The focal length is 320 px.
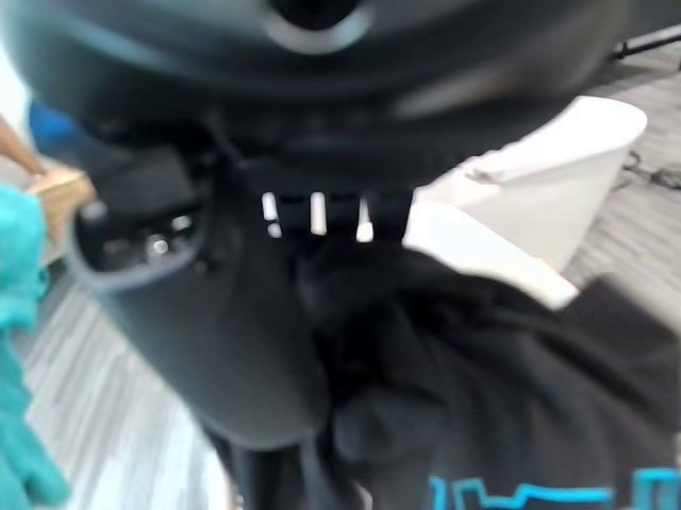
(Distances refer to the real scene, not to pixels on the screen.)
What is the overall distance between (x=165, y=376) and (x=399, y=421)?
2.42 inches

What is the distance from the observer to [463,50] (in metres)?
0.050

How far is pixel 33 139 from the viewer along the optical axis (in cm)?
6.5

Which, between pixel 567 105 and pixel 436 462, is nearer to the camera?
pixel 567 105

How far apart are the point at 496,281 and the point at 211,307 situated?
0.320 ft

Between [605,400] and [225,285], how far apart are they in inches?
4.16

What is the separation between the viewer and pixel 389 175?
0.235 ft

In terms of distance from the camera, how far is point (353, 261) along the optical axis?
0.378 ft

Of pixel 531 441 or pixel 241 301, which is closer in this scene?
pixel 241 301

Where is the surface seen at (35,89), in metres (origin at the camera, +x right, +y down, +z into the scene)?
(-0.059, -0.034, 0.061)

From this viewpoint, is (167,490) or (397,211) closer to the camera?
(397,211)

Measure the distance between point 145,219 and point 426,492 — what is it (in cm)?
9.7

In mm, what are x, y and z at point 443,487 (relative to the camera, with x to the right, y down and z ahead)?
(28, 60, 87)

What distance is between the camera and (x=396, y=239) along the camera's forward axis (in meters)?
0.130

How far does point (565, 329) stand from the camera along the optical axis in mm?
101

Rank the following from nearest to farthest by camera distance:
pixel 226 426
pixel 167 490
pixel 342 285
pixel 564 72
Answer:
pixel 564 72 → pixel 226 426 → pixel 342 285 → pixel 167 490

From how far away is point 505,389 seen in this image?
9.2 centimetres

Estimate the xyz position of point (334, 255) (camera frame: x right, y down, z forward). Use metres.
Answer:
(-0.002, -0.004, 0.119)

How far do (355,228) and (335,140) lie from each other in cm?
7.2

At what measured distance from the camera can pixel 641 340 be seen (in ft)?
0.387

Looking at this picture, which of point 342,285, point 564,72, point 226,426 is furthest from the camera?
point 342,285

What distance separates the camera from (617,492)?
0.078m
